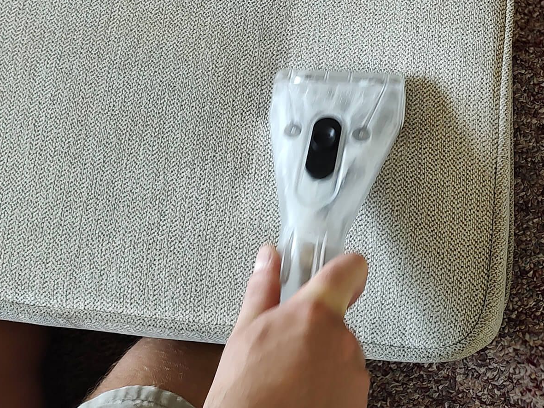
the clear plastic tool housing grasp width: 0.080 m
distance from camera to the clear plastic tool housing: 0.651 m
